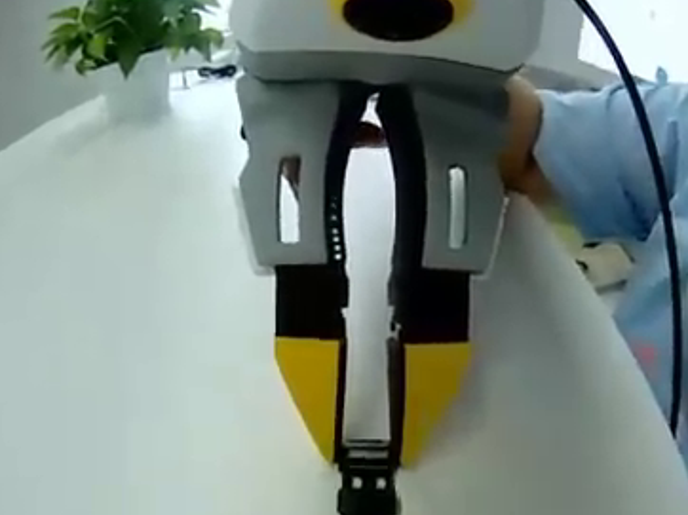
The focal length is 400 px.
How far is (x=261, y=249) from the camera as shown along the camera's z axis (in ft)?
0.434

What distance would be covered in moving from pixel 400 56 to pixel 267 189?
60mm

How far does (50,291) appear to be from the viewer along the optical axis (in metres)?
0.238

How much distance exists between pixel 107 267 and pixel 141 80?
0.588m

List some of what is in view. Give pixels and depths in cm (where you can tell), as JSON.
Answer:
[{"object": "potted plant", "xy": [133, 27]}, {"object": "plastic buckle", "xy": [367, 500], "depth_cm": 12.2}, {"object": "blue sleeve", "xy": [677, 162]}, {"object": "white table", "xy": [67, 428], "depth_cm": 14.7}]

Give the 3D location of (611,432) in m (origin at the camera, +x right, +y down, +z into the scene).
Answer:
(0.128, 0.075, 0.147)

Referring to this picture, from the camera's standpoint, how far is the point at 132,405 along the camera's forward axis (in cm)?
16.0

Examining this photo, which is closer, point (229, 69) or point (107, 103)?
point (107, 103)

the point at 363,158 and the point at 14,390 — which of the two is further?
the point at 363,158

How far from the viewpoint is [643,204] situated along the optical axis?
25.4 cm

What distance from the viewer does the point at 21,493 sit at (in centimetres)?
11.5

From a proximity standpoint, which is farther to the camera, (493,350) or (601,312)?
(601,312)

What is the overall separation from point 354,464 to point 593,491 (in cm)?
10.4

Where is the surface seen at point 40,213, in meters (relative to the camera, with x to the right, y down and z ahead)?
(-0.332, -0.071, 0.358)

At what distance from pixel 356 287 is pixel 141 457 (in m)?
0.145

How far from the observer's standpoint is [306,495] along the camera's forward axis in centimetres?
12.9

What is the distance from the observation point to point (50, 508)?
0.368 ft

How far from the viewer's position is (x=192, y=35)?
0.687m
